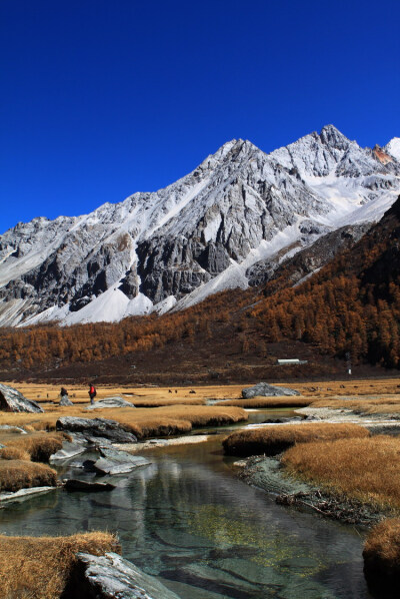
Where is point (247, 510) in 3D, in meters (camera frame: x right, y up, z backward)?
(1.92, -8.55, -16.91)

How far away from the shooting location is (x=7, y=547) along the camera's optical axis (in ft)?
32.0

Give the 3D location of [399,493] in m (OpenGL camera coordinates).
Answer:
(6.93, -6.75, -14.52)

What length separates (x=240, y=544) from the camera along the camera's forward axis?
13.5 meters

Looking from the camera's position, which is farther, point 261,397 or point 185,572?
point 261,397

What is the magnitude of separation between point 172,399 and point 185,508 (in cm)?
5466

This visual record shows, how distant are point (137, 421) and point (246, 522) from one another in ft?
87.9

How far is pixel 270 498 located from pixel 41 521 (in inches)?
375

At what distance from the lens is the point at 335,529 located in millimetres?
14422

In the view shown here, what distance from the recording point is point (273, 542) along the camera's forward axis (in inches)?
533

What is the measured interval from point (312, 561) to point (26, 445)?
21.5 meters

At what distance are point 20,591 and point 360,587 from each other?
8.07 metres

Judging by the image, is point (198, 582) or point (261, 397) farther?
point (261, 397)

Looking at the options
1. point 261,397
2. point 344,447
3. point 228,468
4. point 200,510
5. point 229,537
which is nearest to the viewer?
point 229,537

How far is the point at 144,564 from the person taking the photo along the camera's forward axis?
1220 centimetres

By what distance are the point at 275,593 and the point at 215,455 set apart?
18625mm

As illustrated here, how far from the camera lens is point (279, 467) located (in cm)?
2262

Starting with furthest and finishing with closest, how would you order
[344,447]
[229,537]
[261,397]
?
[261,397] > [344,447] > [229,537]

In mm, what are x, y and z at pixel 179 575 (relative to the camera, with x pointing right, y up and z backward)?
(-567, -7648, -11562)

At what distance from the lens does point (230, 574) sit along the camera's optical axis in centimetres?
1154

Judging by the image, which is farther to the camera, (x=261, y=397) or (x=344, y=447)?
(x=261, y=397)

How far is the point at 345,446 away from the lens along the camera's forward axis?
2111 cm

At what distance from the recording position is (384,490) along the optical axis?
49.6 feet
